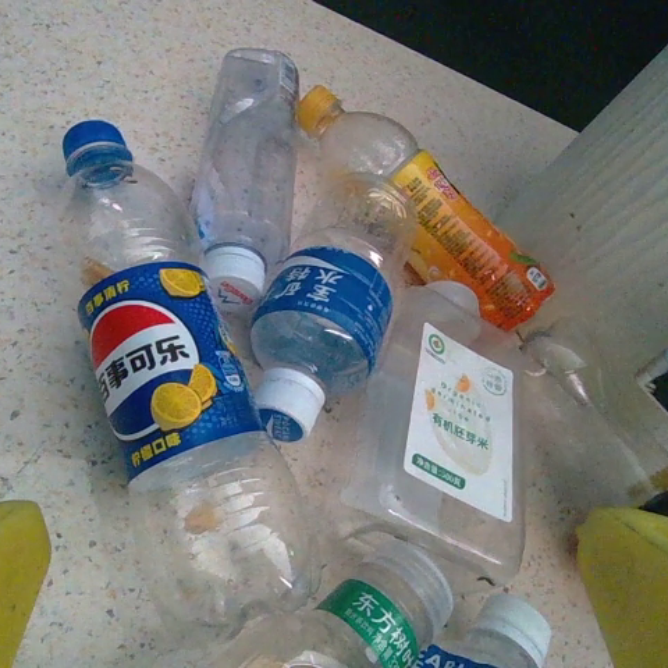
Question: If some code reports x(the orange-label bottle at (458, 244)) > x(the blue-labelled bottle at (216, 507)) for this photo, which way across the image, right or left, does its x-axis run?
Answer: Right

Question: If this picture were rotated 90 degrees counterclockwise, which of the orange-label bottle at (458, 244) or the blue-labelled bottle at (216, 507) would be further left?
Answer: The orange-label bottle

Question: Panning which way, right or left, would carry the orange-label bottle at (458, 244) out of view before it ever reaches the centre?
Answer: Left

